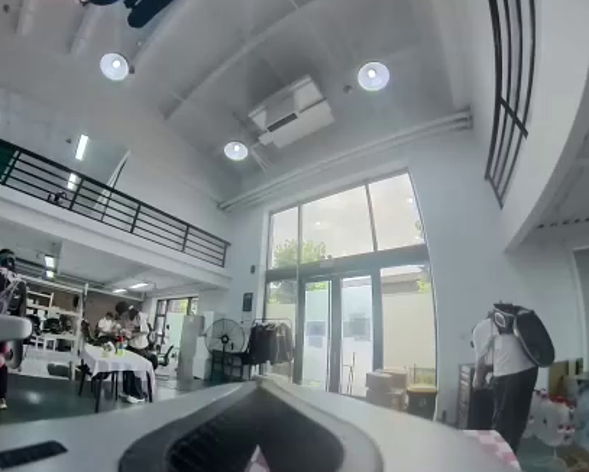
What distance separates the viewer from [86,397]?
1592mm

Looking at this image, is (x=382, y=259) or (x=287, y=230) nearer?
(x=382, y=259)

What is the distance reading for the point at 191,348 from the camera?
4.617m

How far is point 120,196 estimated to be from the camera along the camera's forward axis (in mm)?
3638

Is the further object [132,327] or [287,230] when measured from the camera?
[287,230]

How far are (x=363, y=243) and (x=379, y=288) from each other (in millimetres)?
937

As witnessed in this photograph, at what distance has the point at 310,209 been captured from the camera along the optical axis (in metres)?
5.403

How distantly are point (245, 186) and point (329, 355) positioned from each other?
200.43 inches

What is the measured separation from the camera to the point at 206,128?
521.0cm

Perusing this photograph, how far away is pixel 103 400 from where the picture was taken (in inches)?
65.72

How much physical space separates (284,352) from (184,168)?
204.76 inches

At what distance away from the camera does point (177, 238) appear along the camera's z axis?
484.5 centimetres

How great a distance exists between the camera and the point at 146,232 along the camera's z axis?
13.509 feet

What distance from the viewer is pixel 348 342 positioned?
3658 millimetres

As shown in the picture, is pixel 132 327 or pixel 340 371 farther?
pixel 340 371

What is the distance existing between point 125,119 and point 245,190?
3.741m

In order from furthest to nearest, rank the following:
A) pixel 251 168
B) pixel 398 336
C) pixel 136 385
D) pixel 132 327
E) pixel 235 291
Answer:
pixel 251 168
pixel 235 291
pixel 398 336
pixel 132 327
pixel 136 385

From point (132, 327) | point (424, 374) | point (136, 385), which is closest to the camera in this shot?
point (136, 385)

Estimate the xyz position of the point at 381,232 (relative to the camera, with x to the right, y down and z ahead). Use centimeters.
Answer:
(166.8, -9.7, 420.3)

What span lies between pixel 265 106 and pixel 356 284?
381.6 centimetres

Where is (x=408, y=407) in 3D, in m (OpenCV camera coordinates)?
(1.580, 2.097, 2.177)

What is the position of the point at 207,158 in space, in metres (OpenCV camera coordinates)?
(-2.481, -2.368, 6.111)

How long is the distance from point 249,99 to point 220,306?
516.4 centimetres
